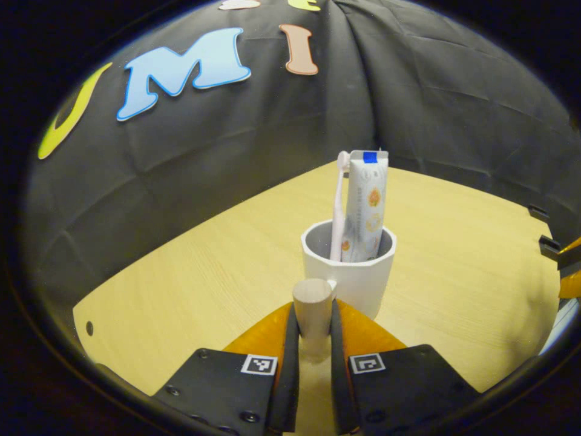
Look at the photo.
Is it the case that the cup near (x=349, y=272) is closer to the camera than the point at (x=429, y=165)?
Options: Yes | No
Yes
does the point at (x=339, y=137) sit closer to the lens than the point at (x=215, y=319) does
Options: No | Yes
No
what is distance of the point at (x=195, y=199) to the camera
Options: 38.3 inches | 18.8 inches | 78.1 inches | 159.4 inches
18.8 inches
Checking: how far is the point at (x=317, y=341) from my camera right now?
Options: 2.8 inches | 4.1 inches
4.1 inches
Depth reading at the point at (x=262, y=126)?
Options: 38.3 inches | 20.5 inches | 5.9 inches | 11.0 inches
20.5 inches
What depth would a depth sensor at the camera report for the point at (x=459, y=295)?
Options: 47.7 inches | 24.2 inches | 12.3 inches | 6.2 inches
6.2 inches
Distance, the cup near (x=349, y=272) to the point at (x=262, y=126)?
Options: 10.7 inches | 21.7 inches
21.7 inches
